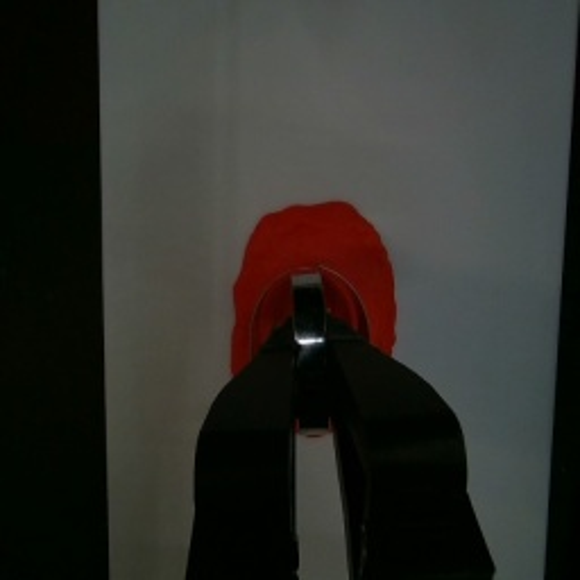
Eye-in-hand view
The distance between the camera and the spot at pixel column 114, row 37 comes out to 21.1 cm.
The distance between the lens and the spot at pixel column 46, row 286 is 21.6 cm.
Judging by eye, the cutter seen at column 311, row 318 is 10.8 cm from the camera.
